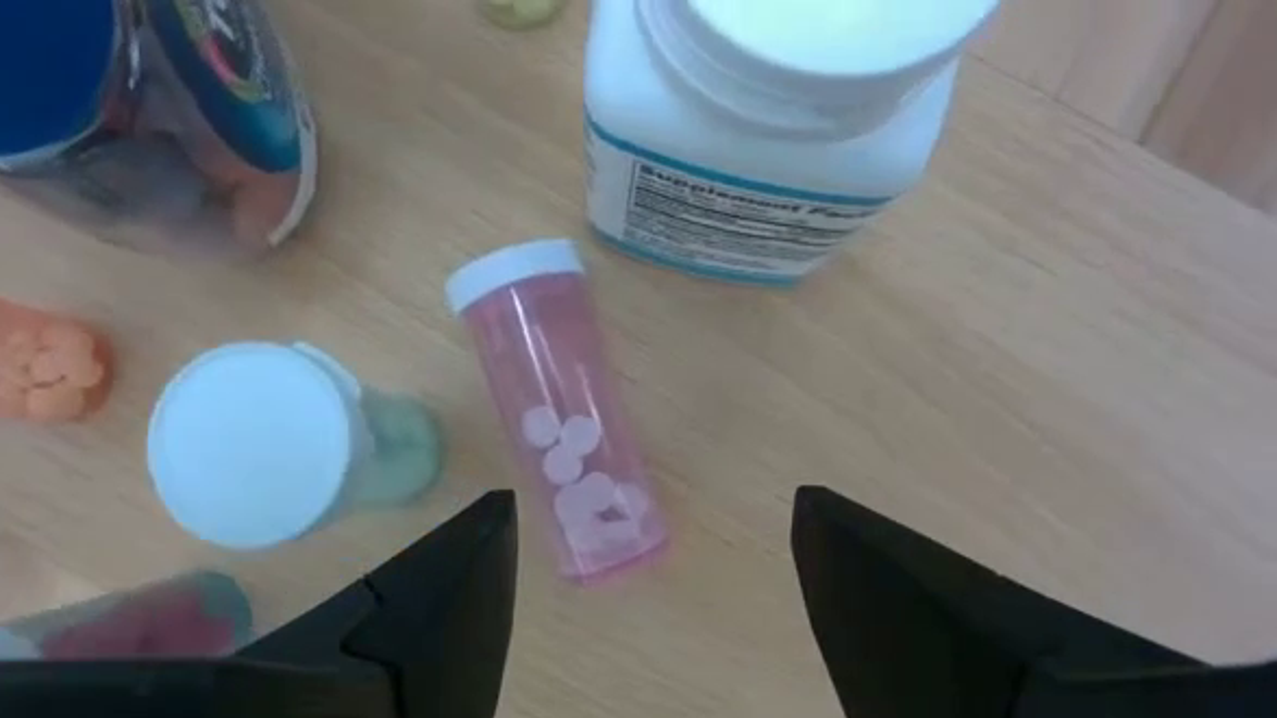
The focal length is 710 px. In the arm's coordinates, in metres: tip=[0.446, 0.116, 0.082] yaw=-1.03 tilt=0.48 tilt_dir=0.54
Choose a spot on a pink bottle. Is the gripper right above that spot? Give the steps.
Pink bottle: at (558, 444)
Where the gripper would land: (641, 515)
Error right in the image: about -0.016 m
Error up in the image: about 0.013 m
Image right, in the arm's axes = (cos(yaw), sin(yaw)) = (cos(-1.03), sin(-1.03)) = (0.515, -0.857)
Image up, in the arm's axes = (-sin(yaw), cos(yaw)) = (0.857, 0.515)
Move = error right * image right + error up * image up = -0.016 * (0.515, -0.857) + 0.013 * (0.857, 0.515) = (0.003, 0.020) m
Target = tip + move = (0.446, 0.116) + (0.003, 0.020) = (0.449, 0.136) m
Distance to move = sqrt(0.003^2 + 0.020^2) = 0.02022 m
Lined up (within 0.02 m)? 0.02022 >= 0.02, so no
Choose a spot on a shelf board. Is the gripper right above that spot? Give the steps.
Shelf board: at (1019, 327)
Where the gripper would land: (641, 515)
Error right in the image: about 0.082 m
Error up in the image: about 0.039 m
Image right, in the arm's axes = (cos(yaw), sin(yaw)) = (cos(-1.03), sin(-1.03)) = (0.515, -0.857)
Image up, in the arm's axes = (-sin(yaw), cos(yaw)) = (0.857, 0.515)
Move = error right * image right + error up * image up = 0.082 * (0.515, -0.857) + 0.039 * (0.857, 0.515) = (0.076, -0.050) m
Target = tip + move = (0.446, 0.116) + (0.076, -0.050) = (0.522, 0.066) m
Distance to move = sqrt(0.076^2 + (-0.050)^2) = 0.091 m
Lined up (within 0.02 m)? 0.091 >= 0.02, so no
